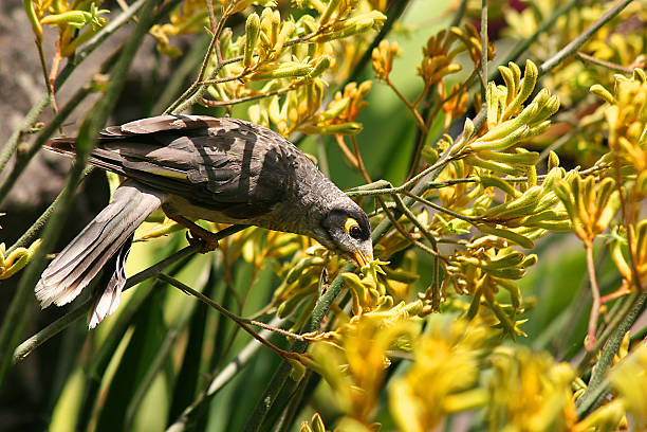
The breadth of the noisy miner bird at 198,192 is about 0.083 meters.
